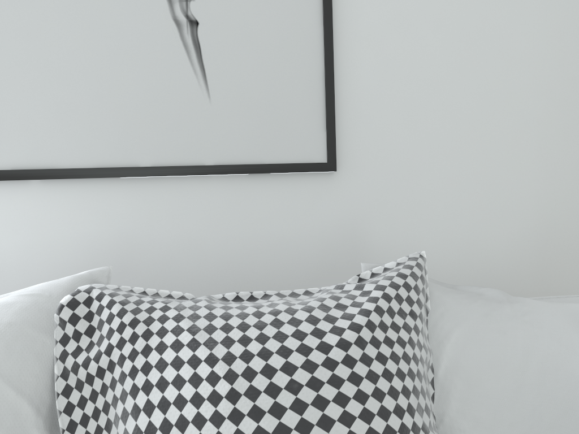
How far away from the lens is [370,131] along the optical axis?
1.12 metres

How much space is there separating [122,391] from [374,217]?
0.70m

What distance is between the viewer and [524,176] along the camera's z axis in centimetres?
123

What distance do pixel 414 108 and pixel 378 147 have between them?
0.41ft

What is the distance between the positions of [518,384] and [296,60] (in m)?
0.74

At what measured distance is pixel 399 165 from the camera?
3.76ft

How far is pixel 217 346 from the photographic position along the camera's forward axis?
1.97ft

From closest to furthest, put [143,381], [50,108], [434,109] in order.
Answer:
[143,381], [50,108], [434,109]

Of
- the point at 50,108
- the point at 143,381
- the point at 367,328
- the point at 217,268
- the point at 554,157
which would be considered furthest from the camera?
the point at 554,157

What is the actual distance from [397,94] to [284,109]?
0.27 metres

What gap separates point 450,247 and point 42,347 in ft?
2.95

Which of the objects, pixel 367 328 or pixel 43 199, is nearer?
pixel 367 328

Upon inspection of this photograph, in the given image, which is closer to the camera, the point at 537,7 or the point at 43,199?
the point at 43,199

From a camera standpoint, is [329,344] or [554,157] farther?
[554,157]

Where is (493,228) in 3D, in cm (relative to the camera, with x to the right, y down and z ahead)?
(50, 3, 122)

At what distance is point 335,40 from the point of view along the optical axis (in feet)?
3.57

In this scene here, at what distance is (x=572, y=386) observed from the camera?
0.67 metres

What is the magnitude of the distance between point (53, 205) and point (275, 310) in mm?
551

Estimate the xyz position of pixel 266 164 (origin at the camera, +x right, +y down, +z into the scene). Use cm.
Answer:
(-5, -11, 105)

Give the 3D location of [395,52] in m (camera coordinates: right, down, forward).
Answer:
(0.24, -0.37, 1.13)

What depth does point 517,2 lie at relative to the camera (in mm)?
1196

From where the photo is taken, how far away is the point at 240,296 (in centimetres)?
74

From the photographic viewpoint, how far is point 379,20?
1112 millimetres
